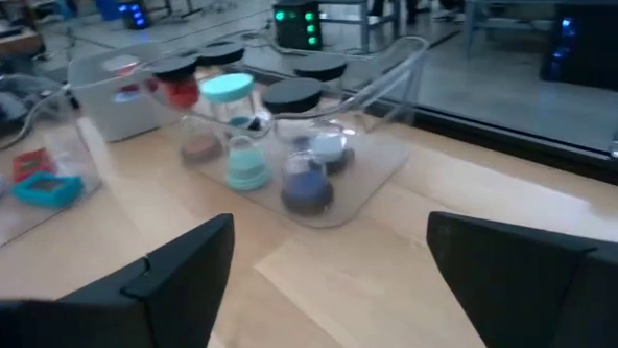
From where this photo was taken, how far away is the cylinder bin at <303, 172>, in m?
0.28m.
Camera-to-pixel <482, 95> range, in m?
2.29m.
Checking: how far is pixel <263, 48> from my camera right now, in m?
3.97m.
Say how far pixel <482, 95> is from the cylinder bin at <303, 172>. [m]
2.39m.
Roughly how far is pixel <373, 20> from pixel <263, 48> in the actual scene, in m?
1.30m.
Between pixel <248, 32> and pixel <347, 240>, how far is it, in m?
4.65m.
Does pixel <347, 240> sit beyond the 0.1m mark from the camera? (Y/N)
Y.
